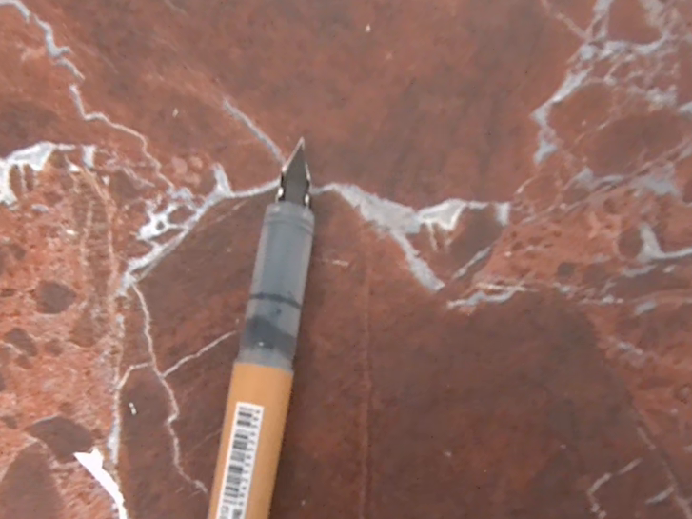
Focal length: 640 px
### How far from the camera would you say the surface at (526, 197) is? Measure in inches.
5.6 inches.

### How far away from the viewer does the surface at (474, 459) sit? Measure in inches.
Close to 4.9 inches.

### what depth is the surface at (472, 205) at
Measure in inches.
I'd say 5.5 inches.

